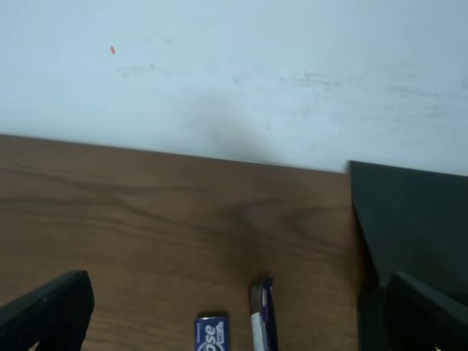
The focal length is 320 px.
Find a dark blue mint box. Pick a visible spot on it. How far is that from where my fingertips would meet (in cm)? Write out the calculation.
Where the fingertips would meet: pixel (232, 287), depth ≈ 9.5 cm
Dark blue mint box: pixel (210, 327), depth ≈ 36.2 cm
Forward = object depth - fingertip depth = 36.2 - 9.5 = 26.7 cm
Right of the fingertips ≈ -2.8 cm
Down from the fingertips ≈ 14.0 cm
Distance = √(forward² + right² + down²) = √(26.7² + (-2.8)² + 14.0²) = 30.3 cm
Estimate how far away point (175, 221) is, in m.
0.472
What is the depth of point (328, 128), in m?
0.499
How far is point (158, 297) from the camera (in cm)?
40.5
